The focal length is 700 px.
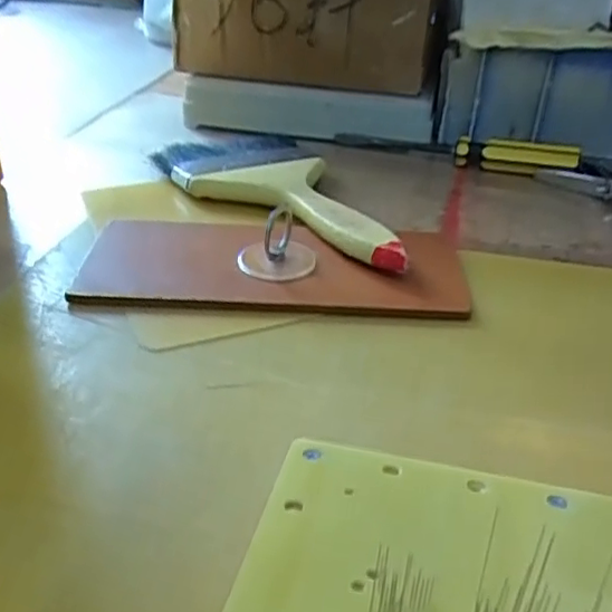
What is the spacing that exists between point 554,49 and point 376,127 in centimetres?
12.5

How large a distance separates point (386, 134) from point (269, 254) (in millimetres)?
210

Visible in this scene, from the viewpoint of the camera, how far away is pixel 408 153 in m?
0.526

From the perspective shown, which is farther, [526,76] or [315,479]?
[526,76]

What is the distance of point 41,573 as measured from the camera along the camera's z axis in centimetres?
20.4

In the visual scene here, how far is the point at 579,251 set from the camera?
40.8 centimetres

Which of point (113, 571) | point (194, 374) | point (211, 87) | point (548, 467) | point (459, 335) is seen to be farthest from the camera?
point (211, 87)

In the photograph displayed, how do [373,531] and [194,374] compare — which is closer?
[373,531]

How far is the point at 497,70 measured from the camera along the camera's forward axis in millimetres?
498

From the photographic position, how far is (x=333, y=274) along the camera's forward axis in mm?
355

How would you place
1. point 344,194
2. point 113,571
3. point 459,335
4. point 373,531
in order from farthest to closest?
point 344,194 > point 459,335 > point 113,571 > point 373,531

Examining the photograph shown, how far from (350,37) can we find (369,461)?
0.393 meters

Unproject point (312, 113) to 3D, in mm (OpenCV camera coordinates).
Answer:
(4, -140, 524)

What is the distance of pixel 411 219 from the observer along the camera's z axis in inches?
17.48

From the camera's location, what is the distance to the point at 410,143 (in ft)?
1.719

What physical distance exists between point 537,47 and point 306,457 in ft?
1.244

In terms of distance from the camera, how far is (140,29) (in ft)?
2.611

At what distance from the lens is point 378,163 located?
52.1cm

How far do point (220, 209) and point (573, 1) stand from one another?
0.255m

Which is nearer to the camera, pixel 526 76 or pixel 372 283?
pixel 372 283

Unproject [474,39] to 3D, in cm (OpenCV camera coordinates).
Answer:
(11.0, -17.4, 48.0)

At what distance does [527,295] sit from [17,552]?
259 millimetres

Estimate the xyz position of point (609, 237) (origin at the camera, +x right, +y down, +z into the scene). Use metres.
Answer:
(0.178, -0.040, 0.423)
